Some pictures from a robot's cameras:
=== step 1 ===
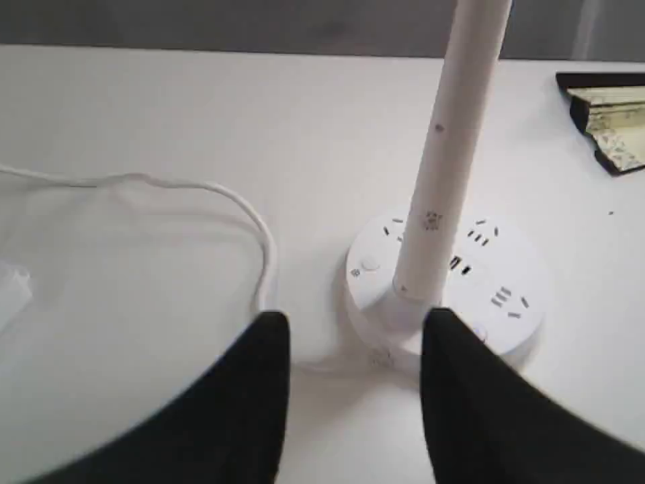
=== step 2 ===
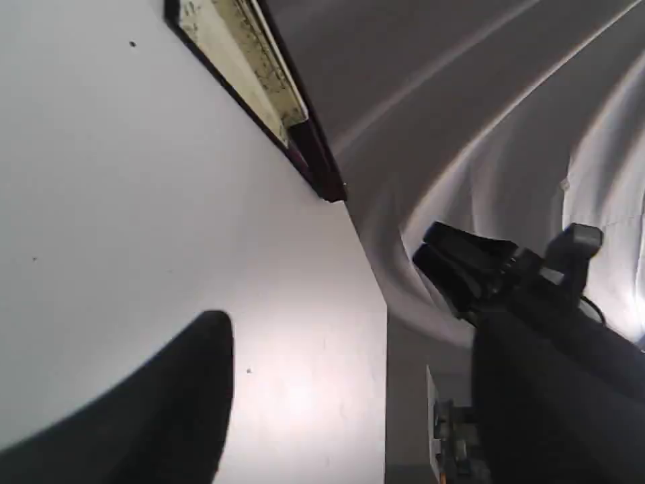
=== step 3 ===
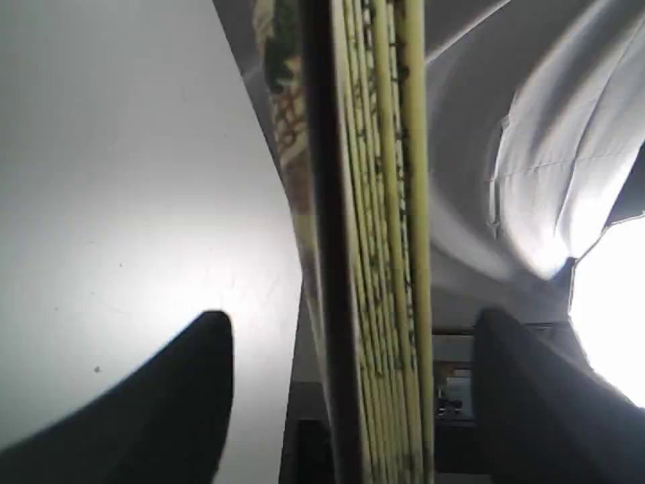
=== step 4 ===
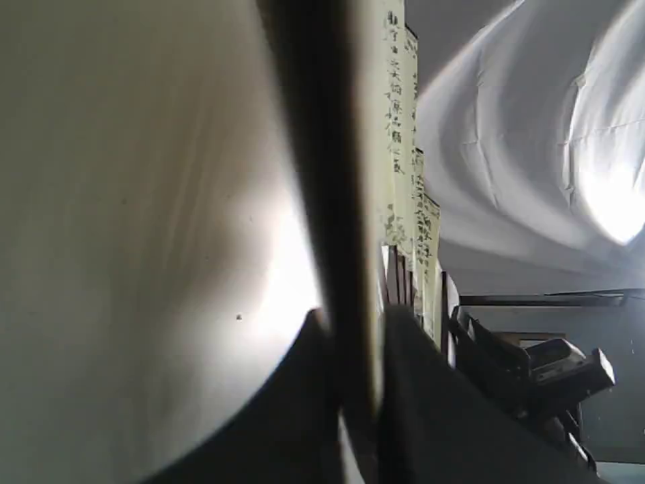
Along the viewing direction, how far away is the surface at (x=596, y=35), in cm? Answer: roughly 151.2 cm
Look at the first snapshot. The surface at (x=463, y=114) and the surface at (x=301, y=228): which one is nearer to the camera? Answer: the surface at (x=463, y=114)
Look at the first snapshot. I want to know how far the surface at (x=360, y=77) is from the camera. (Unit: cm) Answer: roughly 62.9 cm
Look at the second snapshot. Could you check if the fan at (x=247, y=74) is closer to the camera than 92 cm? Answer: yep
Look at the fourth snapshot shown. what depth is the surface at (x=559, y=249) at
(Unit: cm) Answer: roughly 275.6 cm
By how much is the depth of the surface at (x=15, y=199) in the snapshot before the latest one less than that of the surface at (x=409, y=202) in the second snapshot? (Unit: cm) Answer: 161.7 cm
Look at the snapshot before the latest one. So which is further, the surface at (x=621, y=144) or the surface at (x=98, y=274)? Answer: the surface at (x=621, y=144)
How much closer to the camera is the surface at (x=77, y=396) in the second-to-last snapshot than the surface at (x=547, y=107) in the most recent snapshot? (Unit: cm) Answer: 149.4 cm
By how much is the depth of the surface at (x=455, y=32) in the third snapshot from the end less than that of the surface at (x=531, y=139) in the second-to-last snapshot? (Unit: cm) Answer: 42.0 cm
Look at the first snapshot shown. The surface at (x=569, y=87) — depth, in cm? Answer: roughly 60.5 cm
